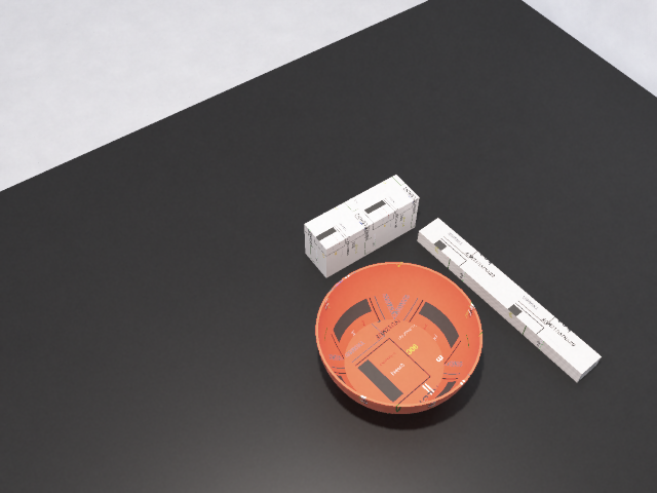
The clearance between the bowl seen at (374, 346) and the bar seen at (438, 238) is 2.3 in.
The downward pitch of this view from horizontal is 53°.
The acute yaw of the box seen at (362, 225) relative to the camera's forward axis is 55°.
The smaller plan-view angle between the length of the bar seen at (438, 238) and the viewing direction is 40°.
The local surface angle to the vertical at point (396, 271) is 10°.
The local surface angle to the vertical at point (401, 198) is 89°.
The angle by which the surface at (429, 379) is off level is 0°.
